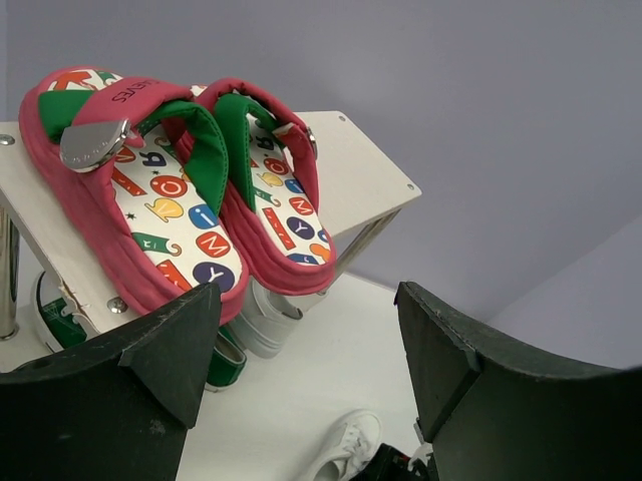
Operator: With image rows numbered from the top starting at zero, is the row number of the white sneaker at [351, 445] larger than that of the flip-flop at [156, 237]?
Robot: yes
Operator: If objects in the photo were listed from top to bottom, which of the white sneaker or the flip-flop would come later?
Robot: the white sneaker
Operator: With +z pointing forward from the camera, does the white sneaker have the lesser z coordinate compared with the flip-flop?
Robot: no
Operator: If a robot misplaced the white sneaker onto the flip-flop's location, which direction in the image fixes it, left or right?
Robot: right
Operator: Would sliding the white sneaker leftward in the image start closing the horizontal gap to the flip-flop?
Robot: yes
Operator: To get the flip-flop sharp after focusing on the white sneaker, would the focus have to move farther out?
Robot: no
